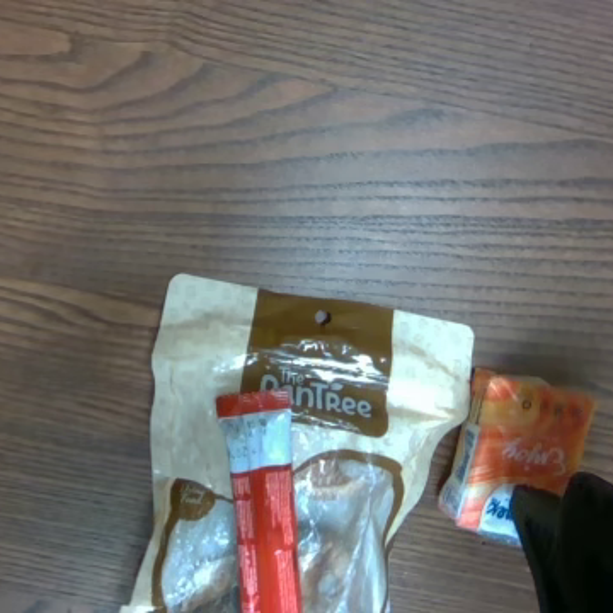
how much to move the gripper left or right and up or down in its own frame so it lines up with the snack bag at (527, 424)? 125 mm to the right and 89 mm down
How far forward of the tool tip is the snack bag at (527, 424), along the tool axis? 136 mm
